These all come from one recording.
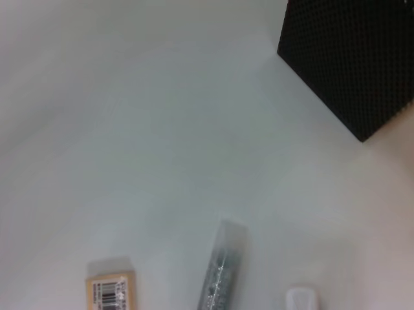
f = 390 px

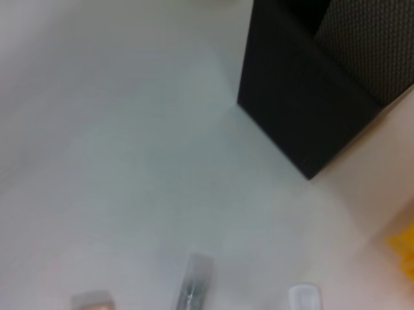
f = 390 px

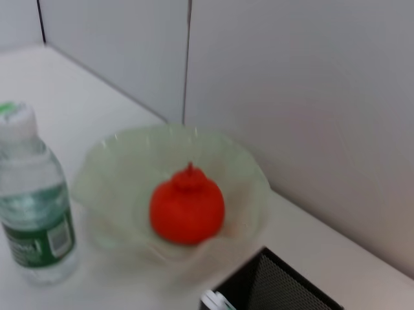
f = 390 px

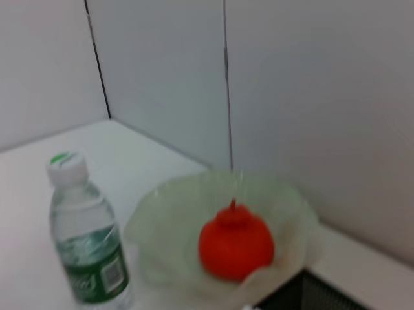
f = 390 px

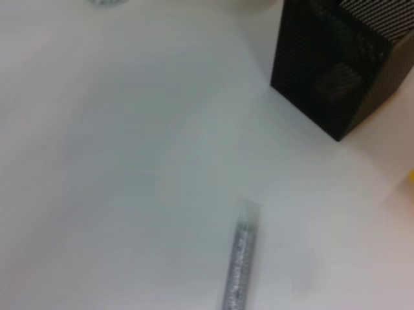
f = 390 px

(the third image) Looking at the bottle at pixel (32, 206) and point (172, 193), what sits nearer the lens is the bottle at pixel (32, 206).
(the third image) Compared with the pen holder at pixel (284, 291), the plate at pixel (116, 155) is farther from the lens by 0.180 metres.
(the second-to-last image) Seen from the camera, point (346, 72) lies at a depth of 0.412 metres.
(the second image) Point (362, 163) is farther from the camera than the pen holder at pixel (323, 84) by 0.088 metres.
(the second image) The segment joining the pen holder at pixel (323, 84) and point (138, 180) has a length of 0.134 metres.
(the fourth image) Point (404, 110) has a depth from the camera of 0.381 metres.
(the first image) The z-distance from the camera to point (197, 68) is 0.230 metres.
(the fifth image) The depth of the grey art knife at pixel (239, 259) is 0.251 metres.
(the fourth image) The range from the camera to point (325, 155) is 0.475 metres.
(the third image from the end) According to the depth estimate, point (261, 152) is 0.522 metres from the camera.
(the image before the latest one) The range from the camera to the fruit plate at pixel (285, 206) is 0.490 metres.
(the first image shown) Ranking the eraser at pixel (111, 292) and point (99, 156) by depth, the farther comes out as point (99, 156).
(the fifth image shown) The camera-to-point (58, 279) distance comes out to 0.260 metres.
